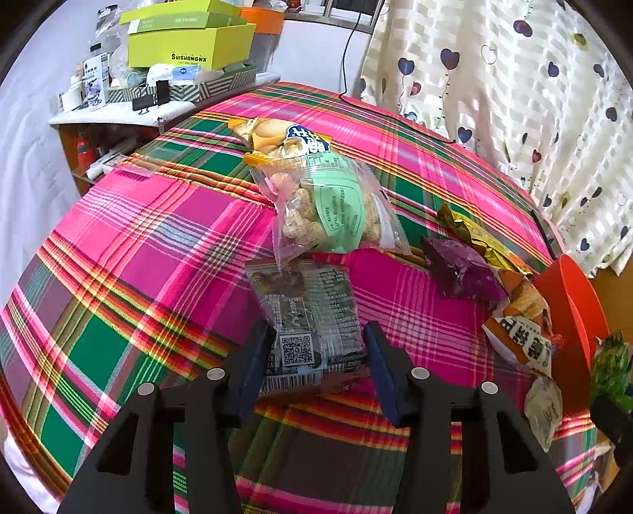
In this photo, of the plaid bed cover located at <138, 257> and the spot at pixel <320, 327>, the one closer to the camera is the spot at pixel <320, 327>.
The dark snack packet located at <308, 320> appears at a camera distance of 4.4 inches.
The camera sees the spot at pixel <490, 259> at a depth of 7.1 inches.
